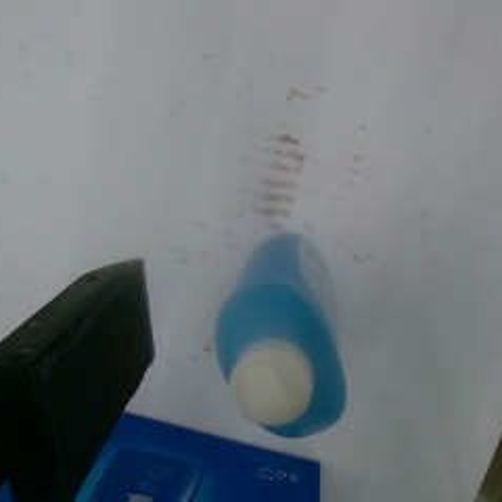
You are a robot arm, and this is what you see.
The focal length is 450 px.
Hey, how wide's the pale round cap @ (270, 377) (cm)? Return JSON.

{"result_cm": 3}

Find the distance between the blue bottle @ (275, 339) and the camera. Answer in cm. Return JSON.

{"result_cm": 18}

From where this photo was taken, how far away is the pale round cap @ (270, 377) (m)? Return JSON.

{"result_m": 0.17}

